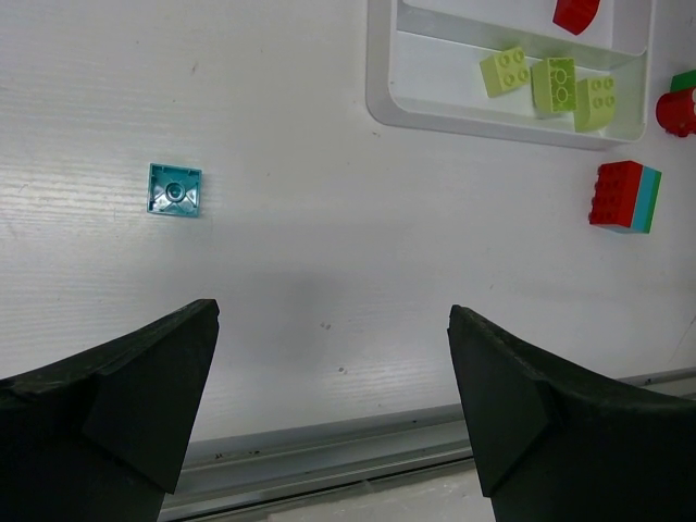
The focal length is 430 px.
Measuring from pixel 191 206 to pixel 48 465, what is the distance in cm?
23.6

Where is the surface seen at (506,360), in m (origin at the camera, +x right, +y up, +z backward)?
(0.035, -0.021, -0.095)

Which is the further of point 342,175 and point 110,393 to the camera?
point 342,175

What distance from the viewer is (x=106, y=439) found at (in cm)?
8.3

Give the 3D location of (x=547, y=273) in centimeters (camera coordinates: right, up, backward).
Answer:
(19.8, -0.8, -42.2)

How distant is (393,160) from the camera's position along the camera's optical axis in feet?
1.16

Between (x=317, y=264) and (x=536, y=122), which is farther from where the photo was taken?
(x=536, y=122)

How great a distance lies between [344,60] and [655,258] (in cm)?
40.9

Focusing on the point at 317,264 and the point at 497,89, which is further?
the point at 497,89

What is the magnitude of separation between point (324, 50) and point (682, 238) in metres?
0.46

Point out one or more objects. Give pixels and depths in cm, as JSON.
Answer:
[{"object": "tabletop", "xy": [327, 250], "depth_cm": 34.0}, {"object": "flat teal brick", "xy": [175, 188], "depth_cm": 27.9}]

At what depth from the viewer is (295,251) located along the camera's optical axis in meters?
0.33

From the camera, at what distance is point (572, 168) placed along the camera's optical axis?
1.387 ft

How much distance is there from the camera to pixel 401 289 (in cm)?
36.6

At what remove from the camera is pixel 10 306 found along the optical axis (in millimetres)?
268

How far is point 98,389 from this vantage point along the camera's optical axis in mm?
80

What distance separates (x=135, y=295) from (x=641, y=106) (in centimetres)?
46.4

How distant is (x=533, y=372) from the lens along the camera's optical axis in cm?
8.5
